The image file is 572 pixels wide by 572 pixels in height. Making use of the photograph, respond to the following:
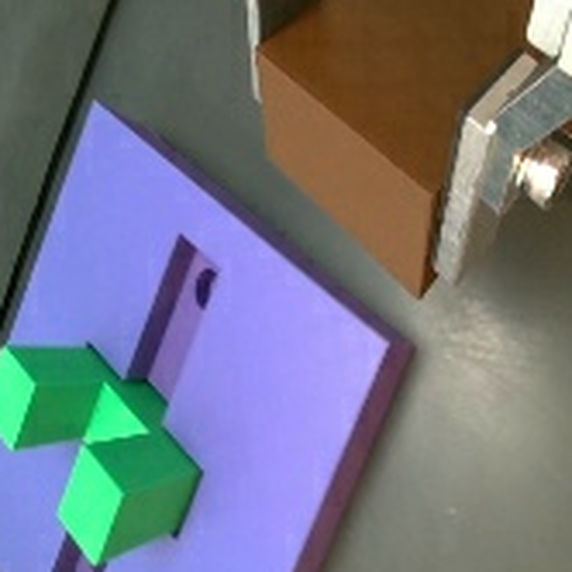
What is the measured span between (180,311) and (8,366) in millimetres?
94

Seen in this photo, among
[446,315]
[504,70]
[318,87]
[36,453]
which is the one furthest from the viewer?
[36,453]

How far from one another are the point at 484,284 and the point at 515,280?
0.02 metres

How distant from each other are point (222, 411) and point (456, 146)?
0.676 feet

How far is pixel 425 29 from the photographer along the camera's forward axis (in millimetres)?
156

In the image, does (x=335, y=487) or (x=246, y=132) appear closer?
(x=335, y=487)

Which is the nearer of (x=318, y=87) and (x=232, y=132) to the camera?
(x=318, y=87)

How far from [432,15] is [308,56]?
40 millimetres

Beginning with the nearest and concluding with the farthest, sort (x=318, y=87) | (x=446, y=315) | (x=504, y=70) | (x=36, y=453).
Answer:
(x=504, y=70) → (x=318, y=87) → (x=446, y=315) → (x=36, y=453)

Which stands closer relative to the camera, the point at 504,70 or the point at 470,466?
the point at 504,70

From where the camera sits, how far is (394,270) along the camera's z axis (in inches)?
5.92

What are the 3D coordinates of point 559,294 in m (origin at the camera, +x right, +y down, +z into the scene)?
(0.141, 0.003, 0.267)

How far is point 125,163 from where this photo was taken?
0.34 m

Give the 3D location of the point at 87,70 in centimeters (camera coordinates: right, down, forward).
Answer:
(-15.8, -13.0, 44.2)

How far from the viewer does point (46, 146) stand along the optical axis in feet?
1.44

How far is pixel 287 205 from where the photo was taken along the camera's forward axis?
34.6 cm

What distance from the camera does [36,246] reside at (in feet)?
1.49

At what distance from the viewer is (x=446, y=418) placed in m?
0.29

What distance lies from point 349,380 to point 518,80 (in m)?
0.17

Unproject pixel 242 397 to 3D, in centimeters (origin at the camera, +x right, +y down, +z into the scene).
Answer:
(-2.2, 4.4, 28.9)

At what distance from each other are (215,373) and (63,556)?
14.3 centimetres

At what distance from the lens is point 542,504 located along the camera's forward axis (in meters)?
0.26

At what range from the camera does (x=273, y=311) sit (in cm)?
28.4
